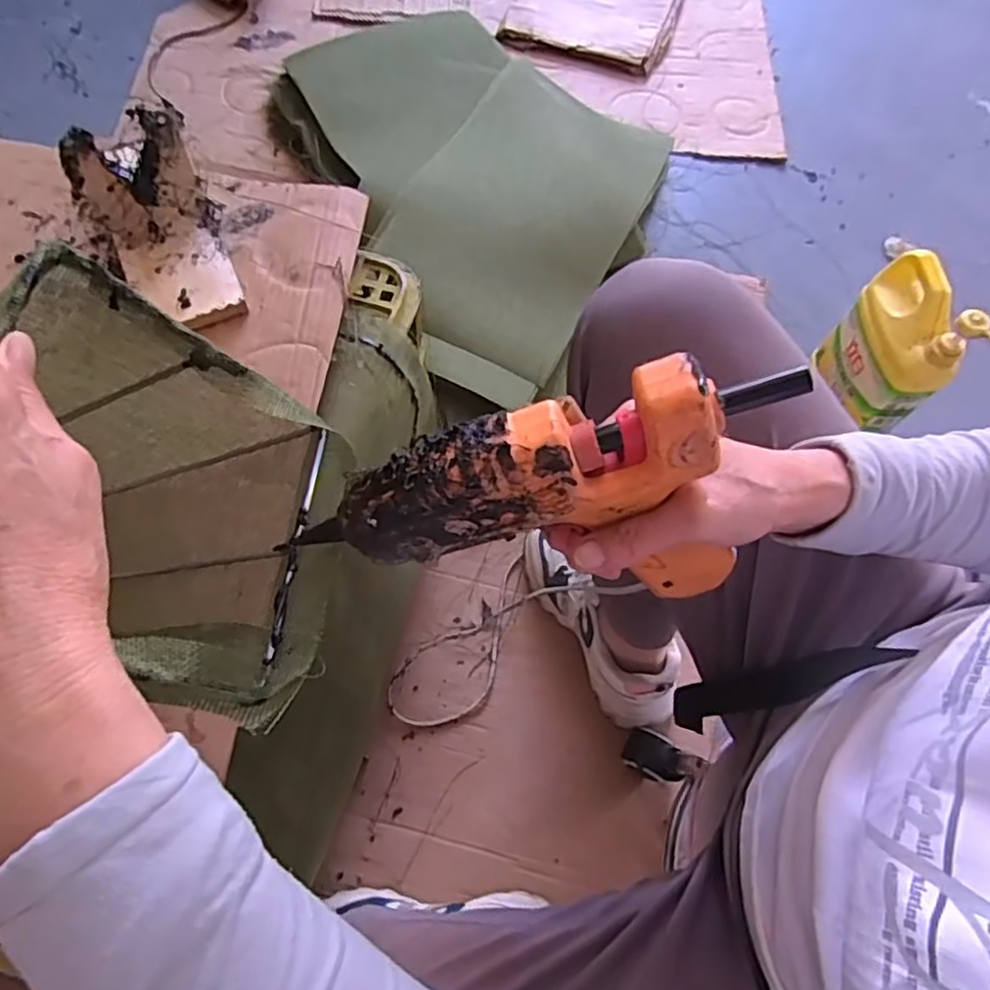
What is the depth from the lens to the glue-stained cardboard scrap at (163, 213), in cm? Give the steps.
Edges: (129, 107), (212, 324)
Physical size across the line of sight ≈ 17.6 cm
Size in the image = √((212 − 129)² + (324 − 107)²) = 232 px
Focal length ≈ 670 px
Depth = focal length × physical size ÷ size in the image = 670 × 17.6 ÷ 232 = 50.8 cm
